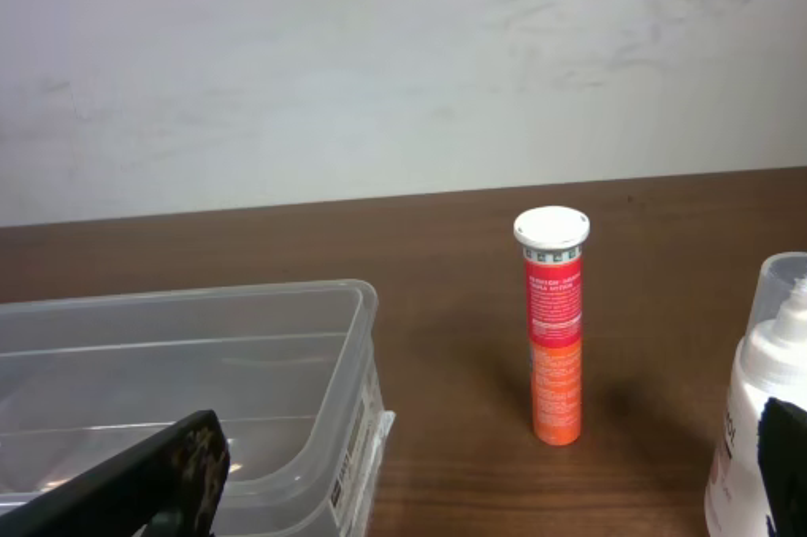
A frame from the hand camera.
fingers to the white bottle how far
A rough figure will do. -> 0.14 m
Can you confirm the container @ <550, 227> lies to the right of the end effector? -> Yep
Distance from the jaw tips to the container @ <550, 227> along the approach axis? A rough figure will do. -> 0.14 m
